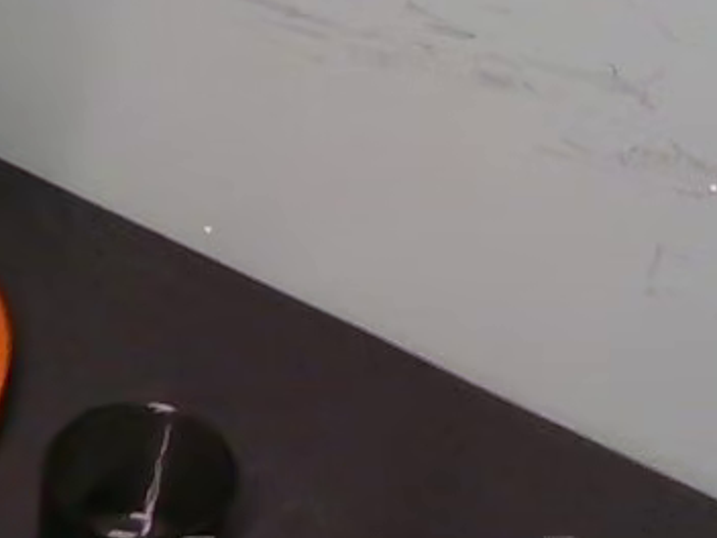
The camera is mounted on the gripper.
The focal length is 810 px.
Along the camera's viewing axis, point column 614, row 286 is 42.9 centimeters out.
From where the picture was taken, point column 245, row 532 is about 32.7 centimeters away.
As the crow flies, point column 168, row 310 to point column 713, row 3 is 31.5 centimeters.
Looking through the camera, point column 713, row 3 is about 36.5 centimeters away.
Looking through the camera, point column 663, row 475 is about 44.7 centimeters away.
